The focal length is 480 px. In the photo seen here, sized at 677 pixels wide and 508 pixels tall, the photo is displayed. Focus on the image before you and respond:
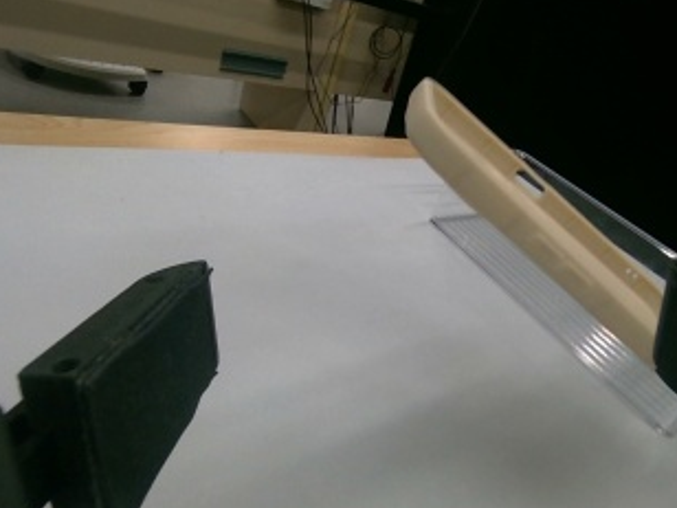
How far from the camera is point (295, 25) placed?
1.46m

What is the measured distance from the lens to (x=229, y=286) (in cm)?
28.9

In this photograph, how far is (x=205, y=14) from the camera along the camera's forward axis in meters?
1.34

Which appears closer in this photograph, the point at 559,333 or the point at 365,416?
the point at 365,416

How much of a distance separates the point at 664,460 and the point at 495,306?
5.56 inches

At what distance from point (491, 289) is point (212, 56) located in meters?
1.30

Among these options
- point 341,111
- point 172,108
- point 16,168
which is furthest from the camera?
point 172,108

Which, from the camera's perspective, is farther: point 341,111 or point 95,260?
point 341,111

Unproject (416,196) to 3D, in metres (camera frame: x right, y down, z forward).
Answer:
(0.079, -0.057, 0.473)

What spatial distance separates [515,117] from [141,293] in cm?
141.1

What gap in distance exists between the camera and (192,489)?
189mm

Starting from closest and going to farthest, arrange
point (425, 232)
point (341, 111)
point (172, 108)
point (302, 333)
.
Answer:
1. point (302, 333)
2. point (425, 232)
3. point (341, 111)
4. point (172, 108)

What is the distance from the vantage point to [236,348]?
252mm

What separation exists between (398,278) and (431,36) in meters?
1.24

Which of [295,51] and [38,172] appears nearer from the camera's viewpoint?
[38,172]

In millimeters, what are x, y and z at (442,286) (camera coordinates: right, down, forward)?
(79, 25, 353)

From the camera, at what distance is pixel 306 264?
0.33 meters

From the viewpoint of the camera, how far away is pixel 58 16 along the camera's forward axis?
120.3cm

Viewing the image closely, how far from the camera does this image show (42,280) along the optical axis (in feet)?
0.84

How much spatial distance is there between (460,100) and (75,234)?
1327 millimetres

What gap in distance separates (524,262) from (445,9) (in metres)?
1.16

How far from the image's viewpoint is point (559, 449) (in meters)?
0.25

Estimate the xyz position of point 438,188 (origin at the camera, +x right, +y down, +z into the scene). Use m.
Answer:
(0.108, -0.071, 0.506)
